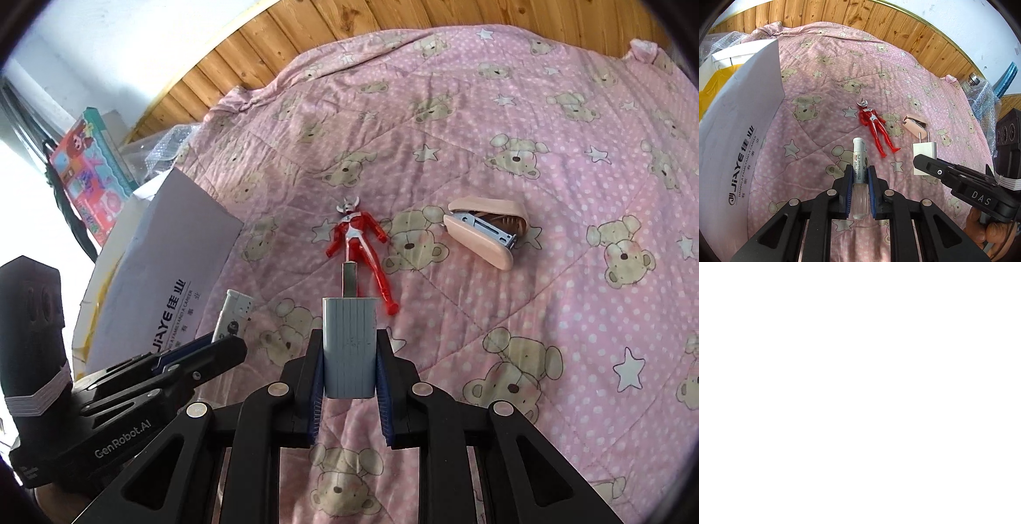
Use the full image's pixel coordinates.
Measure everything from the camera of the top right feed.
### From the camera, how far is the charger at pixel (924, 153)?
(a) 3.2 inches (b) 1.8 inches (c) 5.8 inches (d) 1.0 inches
c

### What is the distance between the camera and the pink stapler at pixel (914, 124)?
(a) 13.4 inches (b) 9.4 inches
b

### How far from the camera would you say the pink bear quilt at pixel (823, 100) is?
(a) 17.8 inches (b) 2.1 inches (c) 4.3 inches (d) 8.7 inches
d

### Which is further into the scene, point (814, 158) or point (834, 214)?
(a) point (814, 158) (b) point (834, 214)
a

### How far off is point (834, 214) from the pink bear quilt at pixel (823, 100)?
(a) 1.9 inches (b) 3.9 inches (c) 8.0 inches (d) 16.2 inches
c

